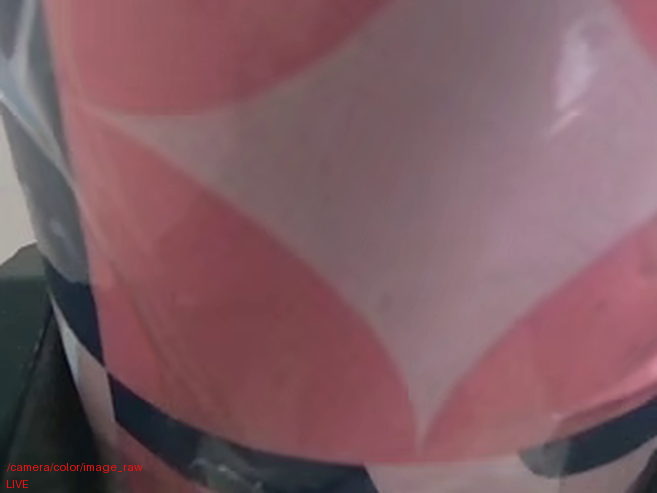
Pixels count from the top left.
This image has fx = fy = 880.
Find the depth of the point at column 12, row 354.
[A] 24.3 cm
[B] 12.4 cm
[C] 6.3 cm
C
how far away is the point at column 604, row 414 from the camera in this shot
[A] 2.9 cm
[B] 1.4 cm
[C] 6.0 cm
C
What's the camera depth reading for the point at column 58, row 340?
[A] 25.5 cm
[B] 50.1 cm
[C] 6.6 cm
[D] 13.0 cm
C
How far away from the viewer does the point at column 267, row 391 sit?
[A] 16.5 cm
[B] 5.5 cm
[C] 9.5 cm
B
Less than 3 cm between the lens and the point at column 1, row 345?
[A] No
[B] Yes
A
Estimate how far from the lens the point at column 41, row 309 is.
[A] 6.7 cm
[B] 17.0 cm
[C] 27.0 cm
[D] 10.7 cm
A
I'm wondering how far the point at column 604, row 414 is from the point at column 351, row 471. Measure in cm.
1.7 cm.
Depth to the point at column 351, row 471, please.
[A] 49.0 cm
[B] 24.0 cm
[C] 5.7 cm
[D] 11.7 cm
C
